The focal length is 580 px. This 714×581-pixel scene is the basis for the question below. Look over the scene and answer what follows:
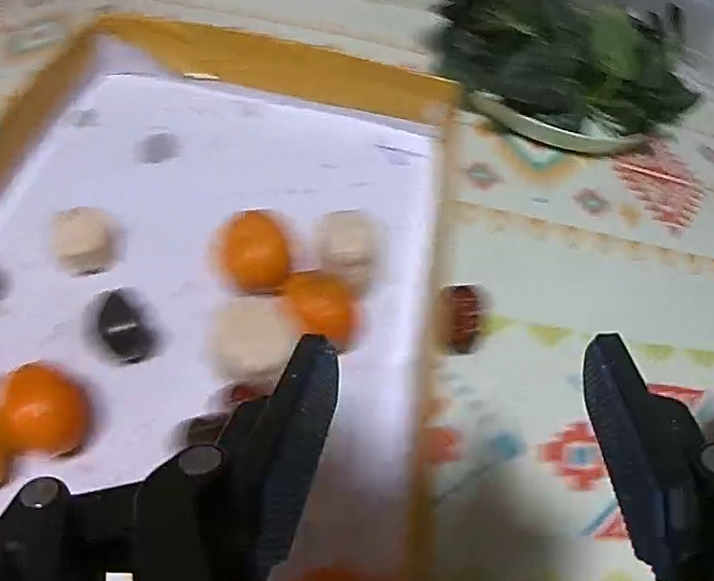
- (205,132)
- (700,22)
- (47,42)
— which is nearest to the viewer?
(205,132)

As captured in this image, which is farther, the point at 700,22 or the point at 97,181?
the point at 700,22

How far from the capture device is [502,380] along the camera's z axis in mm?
253

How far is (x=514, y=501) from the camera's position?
0.220 m

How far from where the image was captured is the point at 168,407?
22.4 centimetres

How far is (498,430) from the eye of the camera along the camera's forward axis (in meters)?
0.238

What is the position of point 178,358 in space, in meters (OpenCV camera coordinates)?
(-0.076, 0.030, 0.236)

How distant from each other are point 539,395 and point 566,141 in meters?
0.175

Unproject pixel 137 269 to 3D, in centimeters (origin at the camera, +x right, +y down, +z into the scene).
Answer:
(-10.4, -0.7, 25.8)

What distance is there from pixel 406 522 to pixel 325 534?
0.030m

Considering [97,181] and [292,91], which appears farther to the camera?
[292,91]

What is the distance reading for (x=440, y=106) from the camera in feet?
1.031

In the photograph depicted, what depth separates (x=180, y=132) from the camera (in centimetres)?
31.2

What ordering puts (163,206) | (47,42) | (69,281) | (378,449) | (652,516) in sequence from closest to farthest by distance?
(652,516), (378,449), (69,281), (163,206), (47,42)

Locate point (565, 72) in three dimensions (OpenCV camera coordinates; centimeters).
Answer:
(12.8, -13.4, 32.1)

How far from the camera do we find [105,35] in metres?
0.311

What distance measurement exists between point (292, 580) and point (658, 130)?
1.291 feet

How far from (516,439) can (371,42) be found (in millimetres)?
300

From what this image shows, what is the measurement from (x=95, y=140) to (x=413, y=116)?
18.9 cm

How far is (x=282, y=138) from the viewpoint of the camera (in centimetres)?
31.8

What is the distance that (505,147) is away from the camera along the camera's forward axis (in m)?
0.346

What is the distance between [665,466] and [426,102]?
0.912ft
